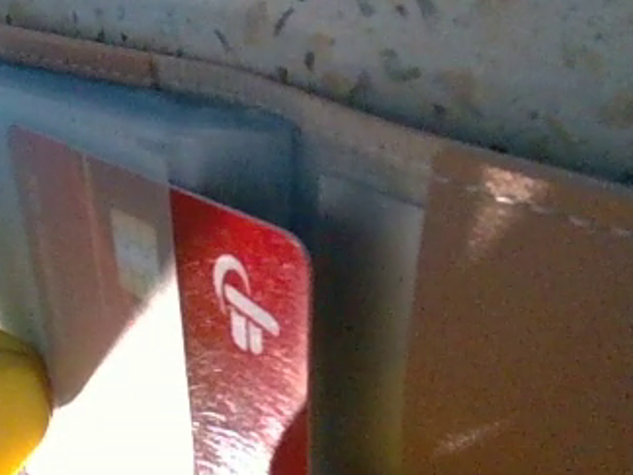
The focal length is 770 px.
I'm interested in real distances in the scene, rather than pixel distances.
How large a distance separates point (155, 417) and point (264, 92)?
4.5cm

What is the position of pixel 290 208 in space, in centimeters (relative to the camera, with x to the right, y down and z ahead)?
(-0.3, -0.3, 8.3)

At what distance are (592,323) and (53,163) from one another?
6.6 cm

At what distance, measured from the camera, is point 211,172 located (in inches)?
3.12

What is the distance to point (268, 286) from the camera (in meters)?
0.07

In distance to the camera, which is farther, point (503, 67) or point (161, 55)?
point (161, 55)

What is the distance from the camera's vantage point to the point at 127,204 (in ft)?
0.28

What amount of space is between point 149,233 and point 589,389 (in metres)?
0.05

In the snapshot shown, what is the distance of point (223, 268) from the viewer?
3.08 inches

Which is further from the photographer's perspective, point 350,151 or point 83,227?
point 83,227

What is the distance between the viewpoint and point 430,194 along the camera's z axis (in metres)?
0.07

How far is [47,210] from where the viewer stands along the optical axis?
10.1 cm

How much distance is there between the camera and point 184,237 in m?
0.08

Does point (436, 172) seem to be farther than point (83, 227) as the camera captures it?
No

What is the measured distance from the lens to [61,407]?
12.1cm

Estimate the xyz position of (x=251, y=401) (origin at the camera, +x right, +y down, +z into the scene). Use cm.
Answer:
(-0.7, 1.8, 8.3)

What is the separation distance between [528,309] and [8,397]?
8.2cm

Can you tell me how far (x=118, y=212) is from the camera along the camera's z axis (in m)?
0.09

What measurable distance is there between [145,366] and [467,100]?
0.173 feet

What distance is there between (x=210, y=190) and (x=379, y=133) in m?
0.02

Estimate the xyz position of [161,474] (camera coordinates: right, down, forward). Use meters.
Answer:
(-0.022, 0.033, 0.103)
